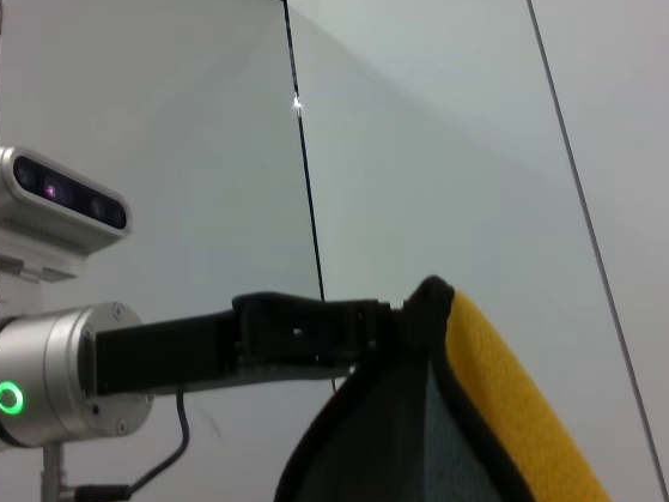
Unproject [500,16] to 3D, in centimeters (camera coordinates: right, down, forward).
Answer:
(15.9, -22.4, 69.9)

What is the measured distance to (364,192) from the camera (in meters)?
0.840

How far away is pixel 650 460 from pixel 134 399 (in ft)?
1.299

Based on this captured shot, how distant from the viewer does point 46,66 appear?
2.572 ft

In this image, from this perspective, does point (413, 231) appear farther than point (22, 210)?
Yes

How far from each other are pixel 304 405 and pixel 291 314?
1.945 feet

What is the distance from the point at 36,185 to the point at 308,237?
59.6cm

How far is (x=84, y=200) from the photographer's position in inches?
14.02

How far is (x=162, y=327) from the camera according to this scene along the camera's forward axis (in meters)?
0.281

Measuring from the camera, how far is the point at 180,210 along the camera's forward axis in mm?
819

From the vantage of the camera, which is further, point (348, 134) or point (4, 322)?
point (348, 134)

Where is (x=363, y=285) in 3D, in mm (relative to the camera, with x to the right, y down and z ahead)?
(33, 40, 823)

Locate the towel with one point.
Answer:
[443, 482]

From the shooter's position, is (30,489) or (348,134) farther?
(348,134)

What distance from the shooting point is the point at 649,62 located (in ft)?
1.850

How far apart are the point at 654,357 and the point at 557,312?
3.65 inches

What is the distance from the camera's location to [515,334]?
64.3cm

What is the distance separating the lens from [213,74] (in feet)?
3.001
